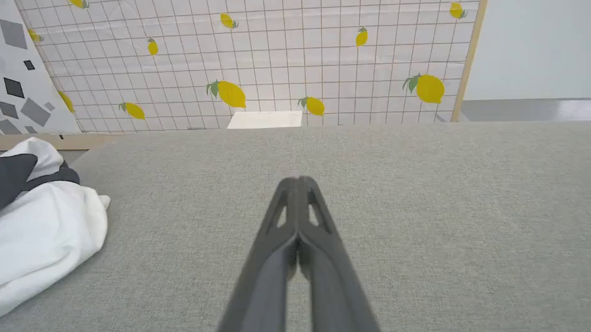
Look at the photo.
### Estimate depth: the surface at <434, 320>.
I'd estimate 21.9 cm.

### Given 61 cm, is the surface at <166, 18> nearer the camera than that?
No

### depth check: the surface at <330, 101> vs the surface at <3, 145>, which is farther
The surface at <3, 145> is more distant.

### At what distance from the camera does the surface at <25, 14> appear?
85.8 cm from the camera.

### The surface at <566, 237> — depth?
Maybe 26.9 cm.

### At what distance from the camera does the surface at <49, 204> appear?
Roughly 27.1 cm from the viewpoint.

